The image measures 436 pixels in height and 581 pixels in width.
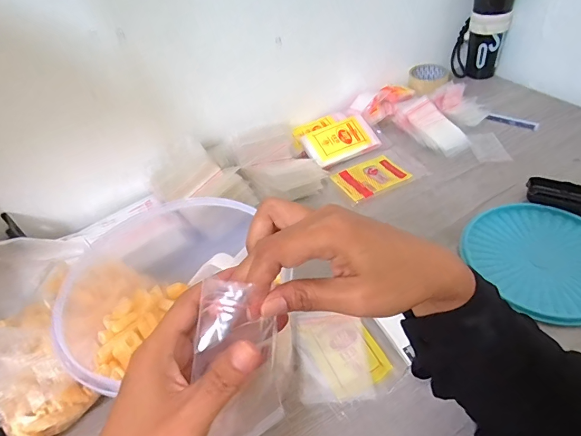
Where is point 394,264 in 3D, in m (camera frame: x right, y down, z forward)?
(0.062, 0.027, 0.229)

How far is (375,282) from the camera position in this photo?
0.750 ft

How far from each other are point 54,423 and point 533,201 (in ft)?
2.294

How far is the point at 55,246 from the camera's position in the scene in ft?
1.510

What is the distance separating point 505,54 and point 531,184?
1.636 feet

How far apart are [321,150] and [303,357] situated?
398 mm

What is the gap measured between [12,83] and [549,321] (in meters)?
0.766

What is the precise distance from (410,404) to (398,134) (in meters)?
0.533

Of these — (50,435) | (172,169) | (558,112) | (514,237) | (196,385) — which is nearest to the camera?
(196,385)

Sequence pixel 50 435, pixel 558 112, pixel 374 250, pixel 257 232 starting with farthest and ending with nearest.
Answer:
1. pixel 558 112
2. pixel 50 435
3. pixel 257 232
4. pixel 374 250

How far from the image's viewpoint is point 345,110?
0.847 metres

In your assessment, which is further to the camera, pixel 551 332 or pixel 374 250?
pixel 551 332

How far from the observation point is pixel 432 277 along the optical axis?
0.242m

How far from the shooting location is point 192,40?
0.632m

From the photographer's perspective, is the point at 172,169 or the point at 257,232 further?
the point at 172,169

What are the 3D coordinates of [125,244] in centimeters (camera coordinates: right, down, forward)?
(-23.2, 3.8, 56.6)

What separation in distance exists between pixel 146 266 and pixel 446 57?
79.3cm

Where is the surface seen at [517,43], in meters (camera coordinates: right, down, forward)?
(0.530, -0.407, 0.891)

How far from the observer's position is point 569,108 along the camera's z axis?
777 millimetres

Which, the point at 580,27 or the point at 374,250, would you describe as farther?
the point at 580,27

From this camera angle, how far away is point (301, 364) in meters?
0.478

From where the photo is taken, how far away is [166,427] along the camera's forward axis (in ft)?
0.663

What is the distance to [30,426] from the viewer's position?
0.413 m
